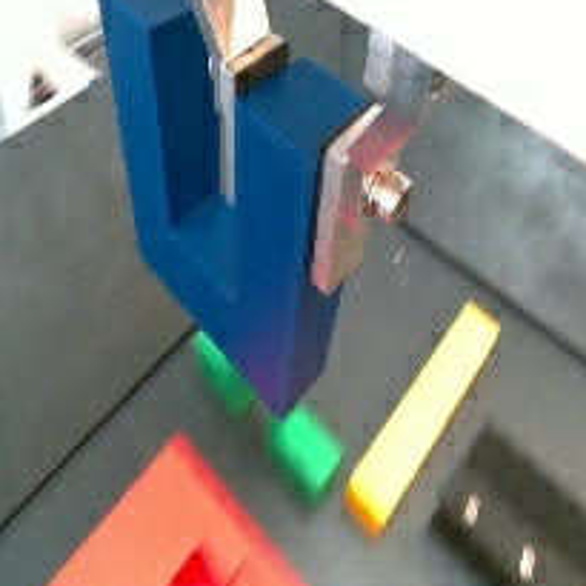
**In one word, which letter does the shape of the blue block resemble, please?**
U

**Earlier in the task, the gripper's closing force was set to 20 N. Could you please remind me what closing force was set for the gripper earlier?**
The gripper's closing force was set to 20 N.

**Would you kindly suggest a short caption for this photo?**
Gripper holding a blue block above colourful pieces

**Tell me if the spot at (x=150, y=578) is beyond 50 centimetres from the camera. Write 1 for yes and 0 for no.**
0

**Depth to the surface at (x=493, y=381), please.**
47.5 centimetres

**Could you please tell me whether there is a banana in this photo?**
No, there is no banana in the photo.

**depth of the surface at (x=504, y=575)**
34.3 centimetres

